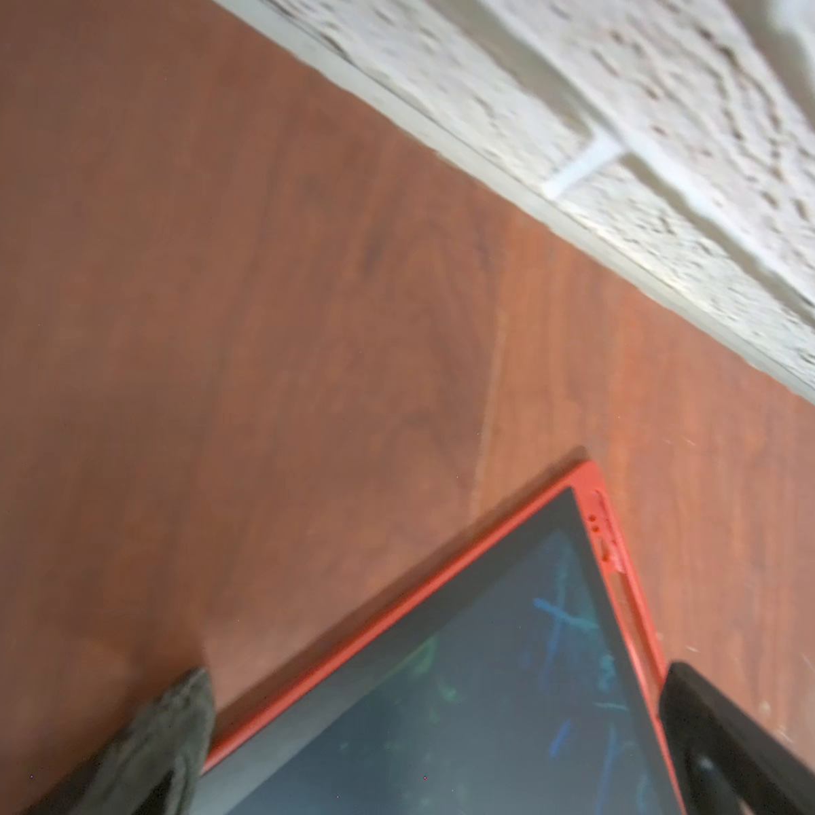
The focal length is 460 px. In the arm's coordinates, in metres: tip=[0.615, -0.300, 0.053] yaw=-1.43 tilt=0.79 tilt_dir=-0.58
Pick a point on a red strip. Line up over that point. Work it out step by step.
Red strip: at (636, 606)
Going straight down, the gripper lands at: (388, 639)
Gap right in the picture ~ 0.102 m
Gap up in the picture ~ -0.008 m, after correcting for the viewing angle (in raw pixels, the point is above the landing spot)
Picture right, in the arm's axes = (cos(yaw), sin(yaw)) = (cos(-1.43), sin(-1.43)) = (0.140, -0.990)
Picture up, in the arm's axes = (-sin(yaw), cos(yaw)) = (0.990, 0.140)
Move = gap right * picture right + gap up * picture up = 0.102 * (0.140, -0.990) + (-0.008) * (0.990, 0.140) = (0.006, -0.102) m
Goal = tip + move = (0.615, -0.300) + (0.006, -0.102) = (0.621, -0.402) m
Length of the move = sqrt(0.006**2 + (-0.102)**2) = 0.102 m
Lined up before moving (within 0.02 m)? 0.102 >= 0.02, so no
